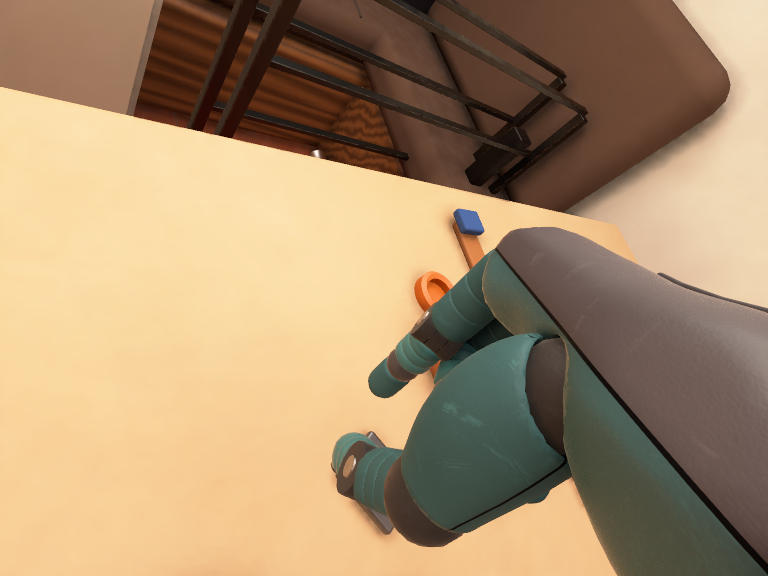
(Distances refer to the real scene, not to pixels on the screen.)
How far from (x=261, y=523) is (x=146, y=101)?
1324 mm

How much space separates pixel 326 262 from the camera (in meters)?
0.41

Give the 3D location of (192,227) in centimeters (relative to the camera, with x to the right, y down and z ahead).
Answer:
(-15.2, -4.8, 34.5)

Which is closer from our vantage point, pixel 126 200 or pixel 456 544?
pixel 126 200

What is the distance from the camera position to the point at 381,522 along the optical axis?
31.8cm

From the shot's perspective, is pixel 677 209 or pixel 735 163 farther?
pixel 677 209

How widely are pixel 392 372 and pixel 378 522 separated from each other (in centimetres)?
20.2

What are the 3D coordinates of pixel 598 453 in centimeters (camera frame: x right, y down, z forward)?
(3.0, 2.3, 6.2)

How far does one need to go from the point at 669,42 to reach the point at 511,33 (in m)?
0.44

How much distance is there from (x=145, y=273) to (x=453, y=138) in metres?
1.11

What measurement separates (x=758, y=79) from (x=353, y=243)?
3.492 feet

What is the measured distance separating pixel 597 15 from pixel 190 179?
113.1 cm

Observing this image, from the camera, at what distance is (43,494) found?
0.735 feet

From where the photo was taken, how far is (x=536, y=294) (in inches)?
3.72

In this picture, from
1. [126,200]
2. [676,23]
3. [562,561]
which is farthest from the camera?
[676,23]

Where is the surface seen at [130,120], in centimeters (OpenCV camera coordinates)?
(-20.7, -13.7, 35.6)

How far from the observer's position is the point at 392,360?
170 millimetres

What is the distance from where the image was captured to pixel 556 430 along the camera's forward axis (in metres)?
0.08

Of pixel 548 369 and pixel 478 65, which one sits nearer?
pixel 548 369

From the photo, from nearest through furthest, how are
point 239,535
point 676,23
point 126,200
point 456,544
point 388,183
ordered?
point 239,535 → point 126,200 → point 456,544 → point 388,183 → point 676,23

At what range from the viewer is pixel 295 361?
1.132ft

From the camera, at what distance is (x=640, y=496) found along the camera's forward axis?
55mm

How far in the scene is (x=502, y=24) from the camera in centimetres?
126.6
